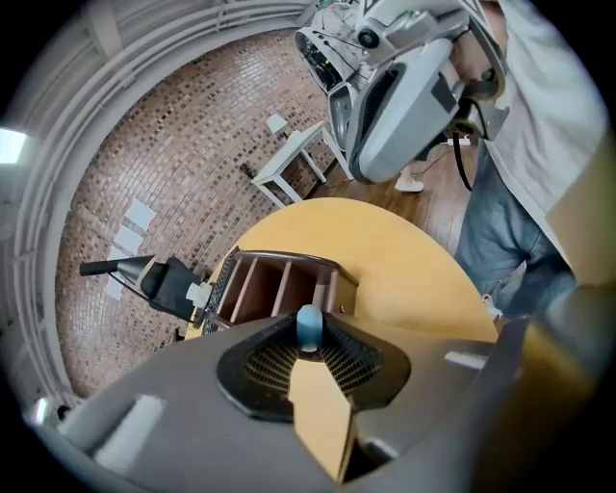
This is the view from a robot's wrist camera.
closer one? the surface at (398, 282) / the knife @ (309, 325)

The knife @ (309, 325) is nearer the lens.

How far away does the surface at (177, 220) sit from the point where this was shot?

117.4 cm from the camera.

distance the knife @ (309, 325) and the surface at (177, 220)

Best guess: 172.5 cm.

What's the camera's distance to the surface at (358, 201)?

About 28.7 cm from the camera.

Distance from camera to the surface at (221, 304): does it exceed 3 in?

yes

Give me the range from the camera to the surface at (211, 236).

Maybe 141.8 cm.

